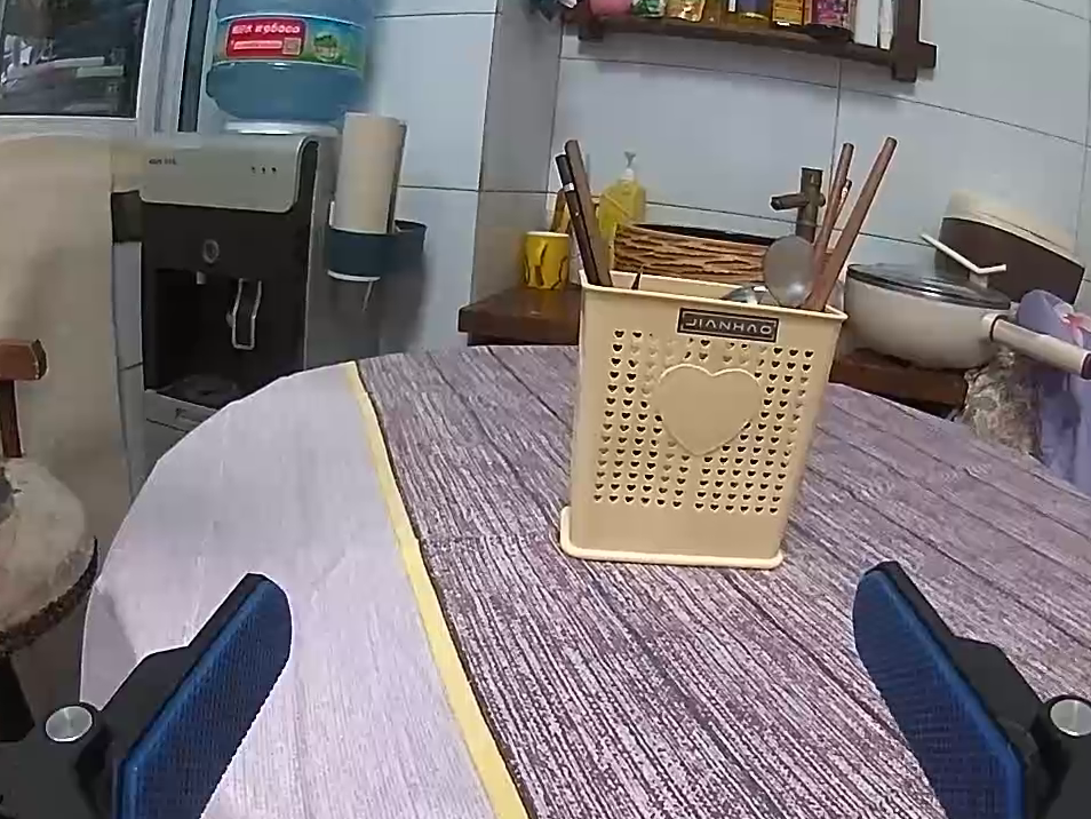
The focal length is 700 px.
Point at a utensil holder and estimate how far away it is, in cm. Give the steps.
Location: (702, 437)
Opposite edges: (576, 413), (810, 435)
Span in the image = √((810 - 576)² + (435 - 413)²) = 235 px
True span ≈ 12.9 cm
Depth = focal length × true span / span in the image = 700 × 12.9 / 235 = 38.4 cm
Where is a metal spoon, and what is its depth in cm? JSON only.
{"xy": [787, 268], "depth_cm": 38.9}
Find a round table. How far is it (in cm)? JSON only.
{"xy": [681, 694], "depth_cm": 27.8}
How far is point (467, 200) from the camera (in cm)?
109.4
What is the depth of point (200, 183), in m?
0.870
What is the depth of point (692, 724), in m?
0.258
